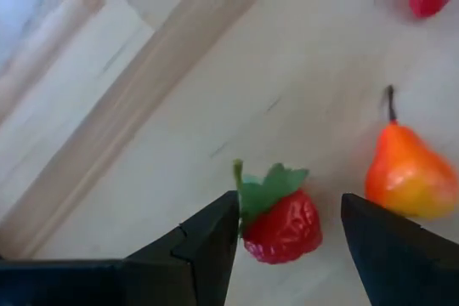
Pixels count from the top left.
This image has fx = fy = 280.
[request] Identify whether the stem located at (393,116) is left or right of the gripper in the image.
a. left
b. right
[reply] b
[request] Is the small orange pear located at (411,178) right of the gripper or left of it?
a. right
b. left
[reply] a
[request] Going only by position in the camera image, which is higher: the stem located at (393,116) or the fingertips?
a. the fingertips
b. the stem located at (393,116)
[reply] b
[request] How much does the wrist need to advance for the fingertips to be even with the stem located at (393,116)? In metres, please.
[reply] 0.012 metres
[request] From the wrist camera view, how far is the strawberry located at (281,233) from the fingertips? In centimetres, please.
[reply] 1.5 centimetres
